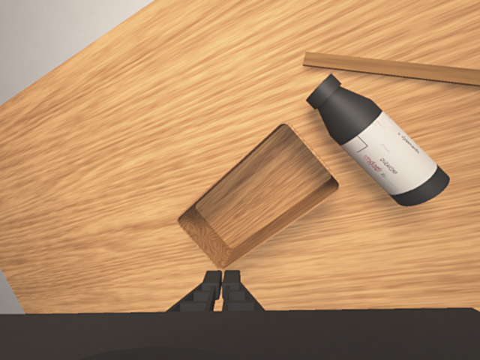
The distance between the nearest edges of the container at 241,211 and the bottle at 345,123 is 0.020 metres.
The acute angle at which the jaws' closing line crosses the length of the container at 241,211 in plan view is 42°.
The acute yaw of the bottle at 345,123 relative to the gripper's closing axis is 44°.
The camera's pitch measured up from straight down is 20°.
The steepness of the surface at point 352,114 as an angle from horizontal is 18°.
